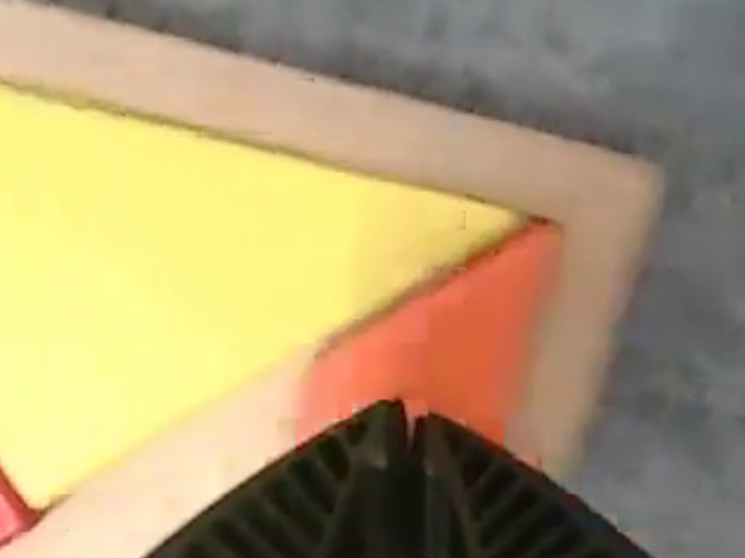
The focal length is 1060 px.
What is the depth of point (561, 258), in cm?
12.8
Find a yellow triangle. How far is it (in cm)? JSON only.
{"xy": [95, 273], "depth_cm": 12.7}
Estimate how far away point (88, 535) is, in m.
0.137
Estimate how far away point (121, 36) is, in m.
0.123
